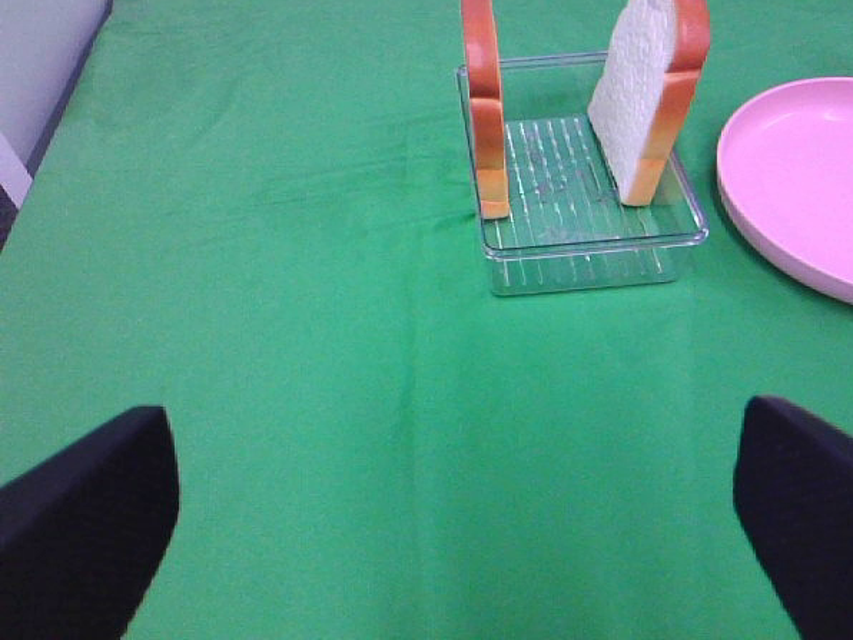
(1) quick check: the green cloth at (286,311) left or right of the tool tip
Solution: left
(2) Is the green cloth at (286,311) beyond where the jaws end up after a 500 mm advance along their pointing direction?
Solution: no
